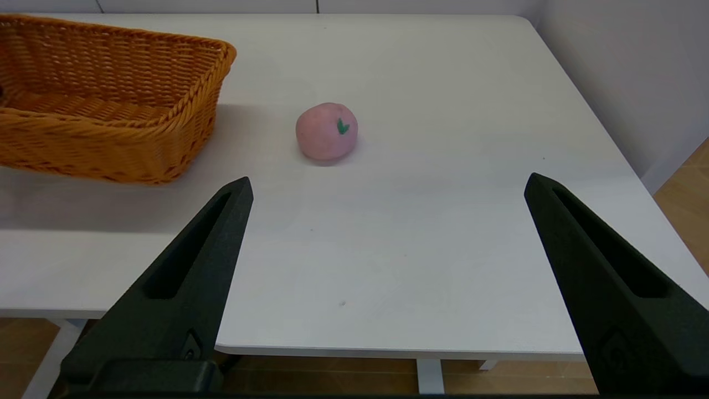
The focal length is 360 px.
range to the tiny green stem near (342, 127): 13.5 inches
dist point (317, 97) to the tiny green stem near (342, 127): 4.7 inches
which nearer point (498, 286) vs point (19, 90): point (498, 286)
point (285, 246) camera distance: 11.5 inches
